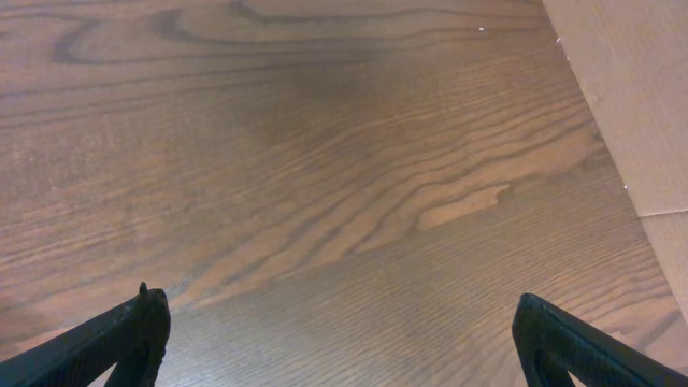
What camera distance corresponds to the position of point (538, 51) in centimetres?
44.4

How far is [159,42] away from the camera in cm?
34.2

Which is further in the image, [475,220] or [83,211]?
[475,220]

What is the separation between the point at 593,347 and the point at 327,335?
27.7cm

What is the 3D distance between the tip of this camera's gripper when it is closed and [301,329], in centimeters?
23.9

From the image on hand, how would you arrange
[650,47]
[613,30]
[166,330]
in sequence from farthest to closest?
[613,30], [650,47], [166,330]

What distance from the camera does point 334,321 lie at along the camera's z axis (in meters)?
0.321

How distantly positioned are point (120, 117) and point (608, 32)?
20.97 inches

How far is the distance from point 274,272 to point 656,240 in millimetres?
447

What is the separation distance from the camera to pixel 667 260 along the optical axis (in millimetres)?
408

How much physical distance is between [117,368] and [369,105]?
1.093 ft

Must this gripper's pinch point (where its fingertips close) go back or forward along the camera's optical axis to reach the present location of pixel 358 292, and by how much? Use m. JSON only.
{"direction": "forward", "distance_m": 0.236}

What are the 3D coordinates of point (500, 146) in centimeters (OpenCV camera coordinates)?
(18.4, -5.2, 40.0)

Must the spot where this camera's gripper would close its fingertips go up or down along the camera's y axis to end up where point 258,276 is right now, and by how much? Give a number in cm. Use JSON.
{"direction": "down", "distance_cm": 4.2}

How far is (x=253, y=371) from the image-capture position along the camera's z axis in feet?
0.981

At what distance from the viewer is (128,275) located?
29.5 cm

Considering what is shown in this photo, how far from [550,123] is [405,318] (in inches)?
11.70

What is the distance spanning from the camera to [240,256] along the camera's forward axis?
12.45 inches

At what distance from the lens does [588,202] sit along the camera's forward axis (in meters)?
0.411

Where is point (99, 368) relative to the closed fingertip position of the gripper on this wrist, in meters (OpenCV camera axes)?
(-0.048, 0.001, -0.025)

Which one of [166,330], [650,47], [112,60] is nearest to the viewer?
[166,330]

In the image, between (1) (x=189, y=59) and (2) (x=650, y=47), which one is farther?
(2) (x=650, y=47)

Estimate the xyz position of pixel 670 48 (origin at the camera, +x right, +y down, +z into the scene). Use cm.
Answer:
(33.6, -14.6, 35.4)

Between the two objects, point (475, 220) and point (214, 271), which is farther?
point (475, 220)

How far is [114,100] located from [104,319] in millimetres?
317

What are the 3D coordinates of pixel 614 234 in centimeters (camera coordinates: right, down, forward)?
(32.4, 5.1, 40.9)

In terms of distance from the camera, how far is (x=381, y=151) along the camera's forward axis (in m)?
0.367
